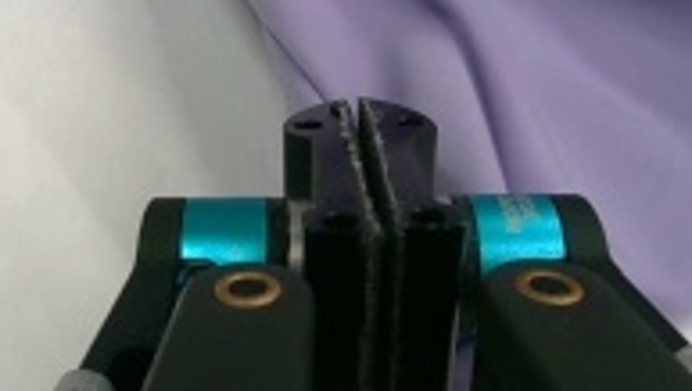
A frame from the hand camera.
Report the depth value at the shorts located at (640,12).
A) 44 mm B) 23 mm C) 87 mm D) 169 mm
D)
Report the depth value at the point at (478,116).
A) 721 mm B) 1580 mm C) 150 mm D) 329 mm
C)
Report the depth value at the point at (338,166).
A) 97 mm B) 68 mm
A)
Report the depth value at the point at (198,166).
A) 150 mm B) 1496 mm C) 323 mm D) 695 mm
A)
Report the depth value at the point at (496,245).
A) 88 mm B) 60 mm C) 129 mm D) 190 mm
A)
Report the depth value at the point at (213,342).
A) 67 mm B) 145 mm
A)
